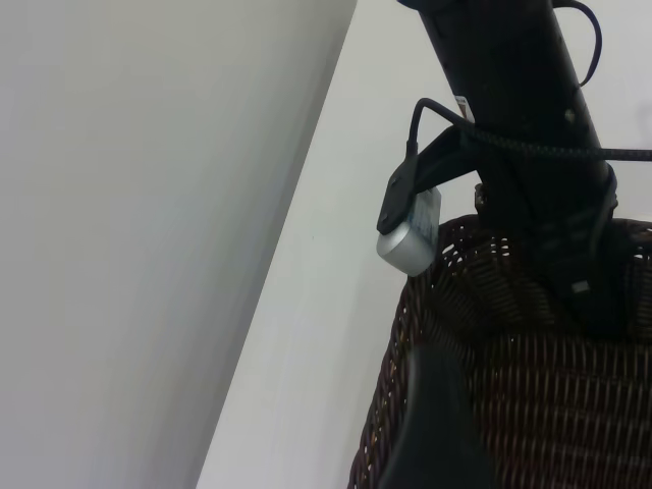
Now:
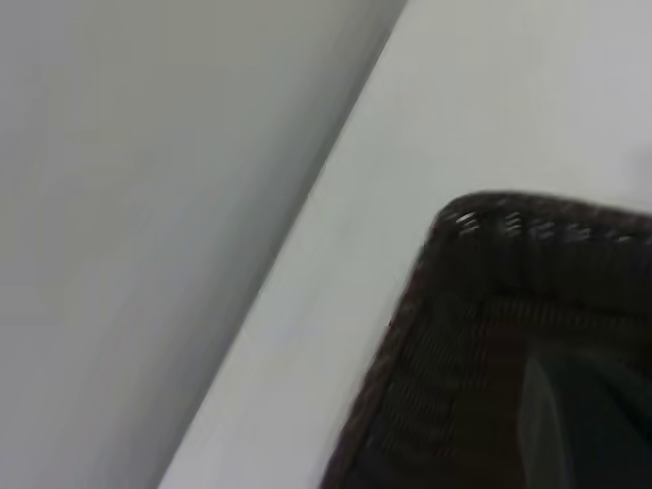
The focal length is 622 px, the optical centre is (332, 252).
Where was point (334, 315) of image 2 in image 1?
[317, 370]
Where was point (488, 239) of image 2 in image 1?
[476, 272]
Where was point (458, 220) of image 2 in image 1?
[439, 256]
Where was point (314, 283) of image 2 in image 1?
[289, 336]
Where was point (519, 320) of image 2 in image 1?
[525, 354]
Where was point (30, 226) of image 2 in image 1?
out of view
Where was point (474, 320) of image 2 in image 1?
[474, 360]
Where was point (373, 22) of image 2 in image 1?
[312, 33]
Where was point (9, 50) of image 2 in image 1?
out of view
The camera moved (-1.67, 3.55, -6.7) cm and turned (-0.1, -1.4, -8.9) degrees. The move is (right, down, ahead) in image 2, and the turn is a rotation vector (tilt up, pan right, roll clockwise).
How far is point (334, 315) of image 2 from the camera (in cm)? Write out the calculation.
Match in image 1: (317, 370)
Lens distortion: small
Without the rotation = (317, 370) rotated by (0.1, 1.4, 8.9) degrees = (314, 366)
Disparity in y = 366 − 315 = 51 px
Pixels from centre = 366 − 252 = 114 px
Depth = (focal length × move down − pixels from centre × move ahead) ÷ disparity = (622 × 3.55 − 114 × (-6.7)) ÷ 51 = (2208.1 − (-763.8)) ÷ 51 = 2971.9 ÷ 51 = 58.3 cm
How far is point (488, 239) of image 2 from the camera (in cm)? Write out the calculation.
Match in image 1: (476, 272)
Lens distortion: small
Without the rotation = (476, 272) rotated by (0.1, 1.4, 8.9) degrees = (487, 294)
Disparity in y = 294 − 239 = 55 px
Pixels from centre = 294 − 252 = 42 px
Depth = (focal length × move down − pixels from centre × move ahead) ÷ disparity = (622 × 3.55 − 42 × (-6.7)) ÷ 55 = (2208.1 − (-281.4)) ÷ 55 = 2489.5 ÷ 55 = 45.3 cm
